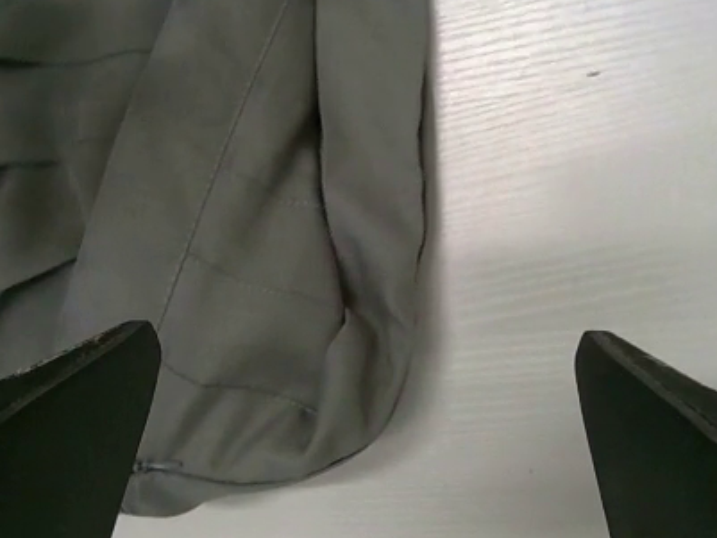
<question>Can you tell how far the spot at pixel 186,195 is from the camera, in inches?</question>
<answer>It's about 12.1 in away.</answer>
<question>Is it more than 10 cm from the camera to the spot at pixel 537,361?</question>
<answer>Yes.</answer>
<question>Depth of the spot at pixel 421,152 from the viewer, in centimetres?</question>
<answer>Roughly 31.2 cm.</answer>
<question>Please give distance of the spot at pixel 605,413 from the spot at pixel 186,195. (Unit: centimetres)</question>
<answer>Roughly 22.3 cm.</answer>
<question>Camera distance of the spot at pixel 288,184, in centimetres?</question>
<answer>Depth: 31.2 cm.</answer>
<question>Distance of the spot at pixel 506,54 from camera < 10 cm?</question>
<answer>No.</answer>
